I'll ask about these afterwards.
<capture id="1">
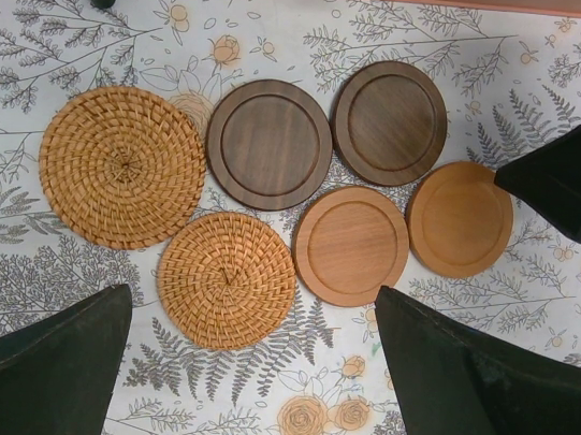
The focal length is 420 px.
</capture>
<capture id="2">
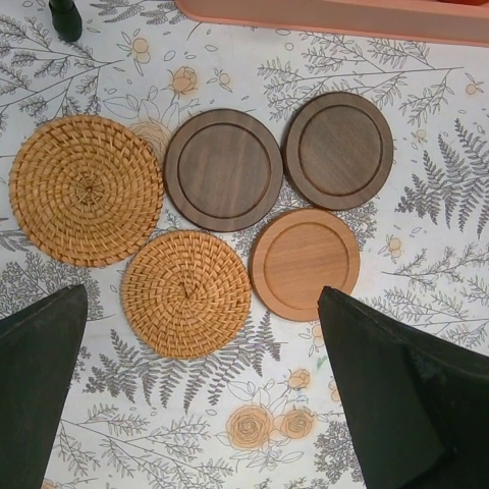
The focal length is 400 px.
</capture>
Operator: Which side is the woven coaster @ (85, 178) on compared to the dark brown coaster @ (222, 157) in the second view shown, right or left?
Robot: Left.
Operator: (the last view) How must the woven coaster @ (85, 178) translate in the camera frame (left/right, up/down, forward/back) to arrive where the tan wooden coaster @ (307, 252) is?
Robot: Right by 6 inches, down by 2 inches, forward by 1 inch.
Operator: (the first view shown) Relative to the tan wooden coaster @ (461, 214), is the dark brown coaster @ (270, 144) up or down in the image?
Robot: Up.
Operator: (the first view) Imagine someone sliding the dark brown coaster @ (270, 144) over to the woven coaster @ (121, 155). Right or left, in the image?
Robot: Left.
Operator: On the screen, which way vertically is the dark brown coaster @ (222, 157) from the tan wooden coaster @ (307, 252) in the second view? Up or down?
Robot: Up.
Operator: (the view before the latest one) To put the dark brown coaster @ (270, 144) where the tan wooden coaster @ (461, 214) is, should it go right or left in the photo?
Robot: Right.
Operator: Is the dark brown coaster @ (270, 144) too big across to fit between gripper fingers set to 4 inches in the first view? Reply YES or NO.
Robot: NO.
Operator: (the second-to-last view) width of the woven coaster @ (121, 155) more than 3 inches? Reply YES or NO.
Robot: YES.
